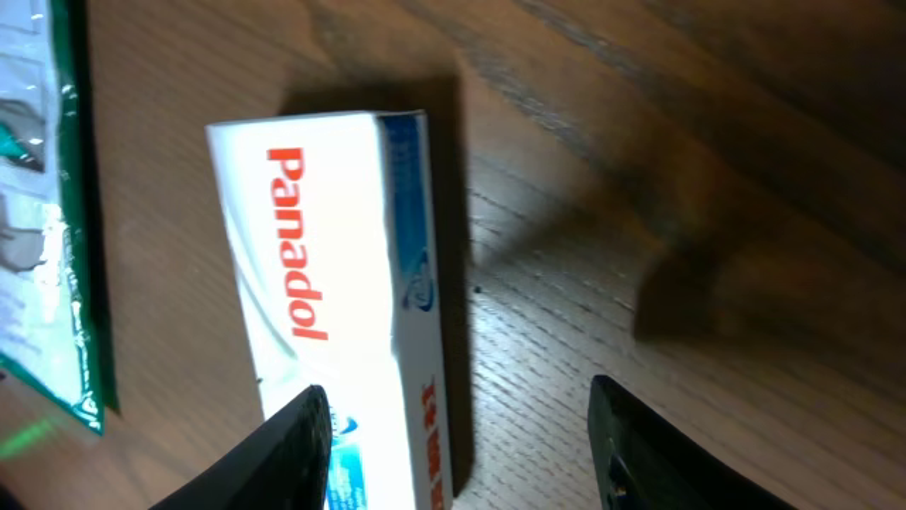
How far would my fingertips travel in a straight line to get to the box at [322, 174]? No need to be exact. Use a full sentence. The gap between the jaw tips and the box at [322, 174] is about 6 cm.
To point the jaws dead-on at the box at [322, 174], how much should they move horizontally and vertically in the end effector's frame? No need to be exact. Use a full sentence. In gripper coordinates, pointing the fingers straight at the box at [322, 174] calls for a shift of 3 cm to the left and 4 cm up.
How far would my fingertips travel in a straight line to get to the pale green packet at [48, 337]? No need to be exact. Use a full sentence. The gap between the jaw tips and the pale green packet at [48, 337] is about 20 cm.
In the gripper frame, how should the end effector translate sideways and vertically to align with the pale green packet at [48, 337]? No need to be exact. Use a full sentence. The alignment correction needed for the pale green packet at [48, 337] in the tool frame is 17 cm to the left and 4 cm down.
